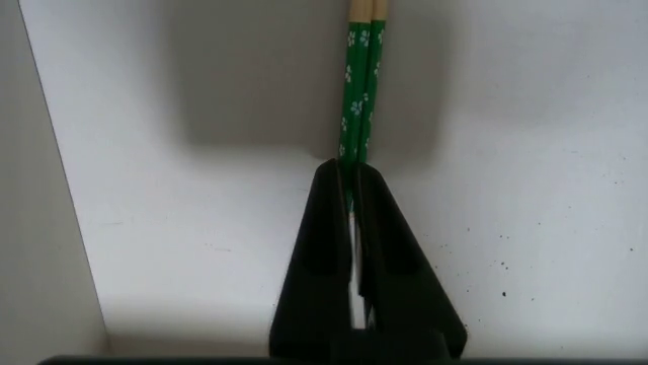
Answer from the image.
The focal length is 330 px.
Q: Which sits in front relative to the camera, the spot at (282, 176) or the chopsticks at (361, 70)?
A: The chopsticks at (361, 70)
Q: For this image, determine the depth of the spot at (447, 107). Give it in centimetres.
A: 13.9 centimetres
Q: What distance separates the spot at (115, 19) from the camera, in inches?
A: 4.7 inches
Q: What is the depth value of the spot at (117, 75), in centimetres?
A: 12.9 centimetres
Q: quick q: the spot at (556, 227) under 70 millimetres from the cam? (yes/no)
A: No
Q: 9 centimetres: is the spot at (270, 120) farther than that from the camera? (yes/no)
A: Yes
